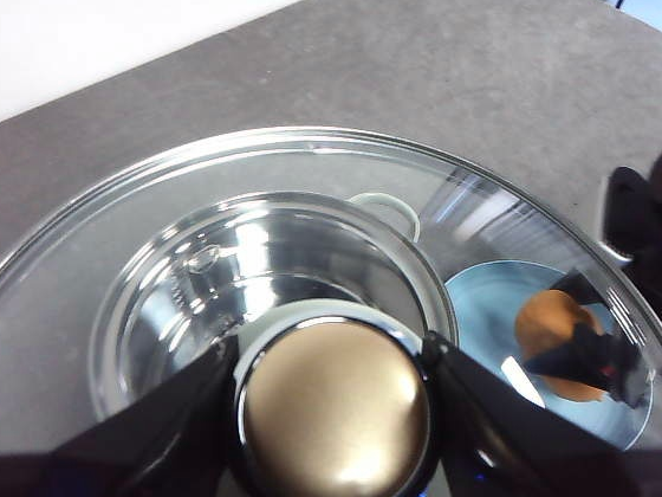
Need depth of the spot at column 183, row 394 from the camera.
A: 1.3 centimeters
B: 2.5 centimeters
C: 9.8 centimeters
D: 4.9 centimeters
C: 9.8 centimeters
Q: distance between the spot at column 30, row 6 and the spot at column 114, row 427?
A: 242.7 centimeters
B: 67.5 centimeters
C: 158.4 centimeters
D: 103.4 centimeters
B: 67.5 centimeters
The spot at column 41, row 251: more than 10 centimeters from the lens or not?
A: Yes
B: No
A: Yes
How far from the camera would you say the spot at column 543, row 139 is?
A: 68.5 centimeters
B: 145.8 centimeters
A: 68.5 centimeters
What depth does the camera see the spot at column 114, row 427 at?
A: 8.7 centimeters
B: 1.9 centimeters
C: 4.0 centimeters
A: 8.7 centimeters
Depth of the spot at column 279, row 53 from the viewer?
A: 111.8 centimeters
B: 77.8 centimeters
B: 77.8 centimeters
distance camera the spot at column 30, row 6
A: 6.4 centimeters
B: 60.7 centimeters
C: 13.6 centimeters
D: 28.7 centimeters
B: 60.7 centimeters
